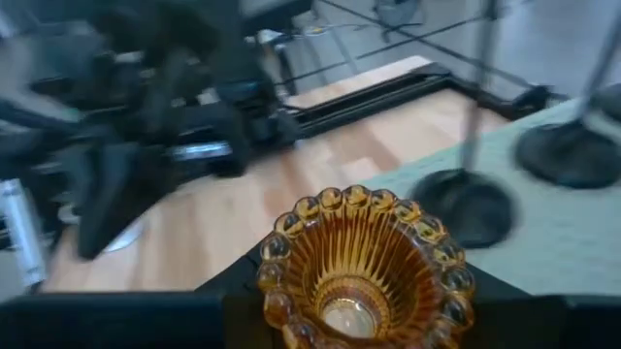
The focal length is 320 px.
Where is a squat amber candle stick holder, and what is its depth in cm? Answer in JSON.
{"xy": [365, 276], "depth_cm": 8.8}
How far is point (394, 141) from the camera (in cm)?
51.2
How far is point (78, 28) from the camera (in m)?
0.193
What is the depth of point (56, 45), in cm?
19.2
